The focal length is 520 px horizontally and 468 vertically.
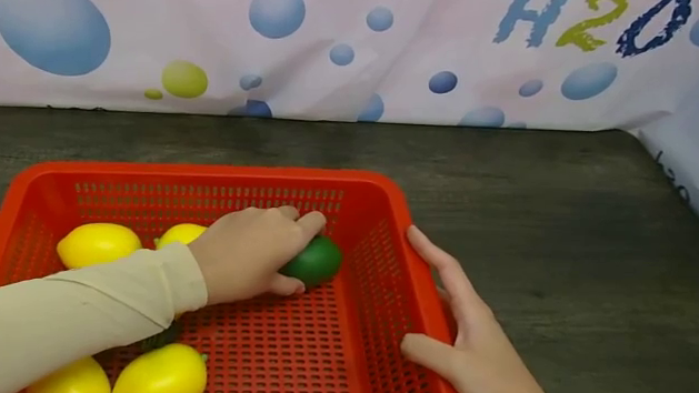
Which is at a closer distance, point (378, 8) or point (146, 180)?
point (146, 180)

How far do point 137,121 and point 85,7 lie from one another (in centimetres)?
16.8

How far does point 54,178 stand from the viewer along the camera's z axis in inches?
16.69

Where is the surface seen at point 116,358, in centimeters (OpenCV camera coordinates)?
(-20.2, 15.9, 43.4)

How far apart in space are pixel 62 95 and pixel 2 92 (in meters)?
0.074

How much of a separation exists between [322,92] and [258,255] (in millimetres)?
316

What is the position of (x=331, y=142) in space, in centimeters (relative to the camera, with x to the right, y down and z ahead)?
(-2.3, -7.7, 68.4)

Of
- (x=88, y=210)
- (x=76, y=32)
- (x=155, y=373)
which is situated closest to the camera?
(x=155, y=373)

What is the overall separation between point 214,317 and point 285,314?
6.8cm

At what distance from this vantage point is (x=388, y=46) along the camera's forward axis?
59.6 centimetres

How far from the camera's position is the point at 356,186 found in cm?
50.5

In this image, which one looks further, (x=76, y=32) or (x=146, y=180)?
(x=76, y=32)

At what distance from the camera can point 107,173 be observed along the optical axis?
1.484ft

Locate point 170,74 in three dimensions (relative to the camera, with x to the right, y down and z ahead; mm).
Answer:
(-206, -159, 582)

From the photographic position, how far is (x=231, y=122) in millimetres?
663

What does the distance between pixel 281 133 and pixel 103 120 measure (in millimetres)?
229

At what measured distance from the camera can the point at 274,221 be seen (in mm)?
420

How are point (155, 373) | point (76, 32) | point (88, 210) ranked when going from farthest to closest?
point (76, 32) → point (88, 210) → point (155, 373)

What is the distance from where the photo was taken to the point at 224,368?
450mm

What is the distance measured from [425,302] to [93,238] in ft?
0.972

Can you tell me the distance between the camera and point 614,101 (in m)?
0.742

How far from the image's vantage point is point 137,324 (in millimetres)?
330

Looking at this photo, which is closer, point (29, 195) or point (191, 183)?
point (29, 195)
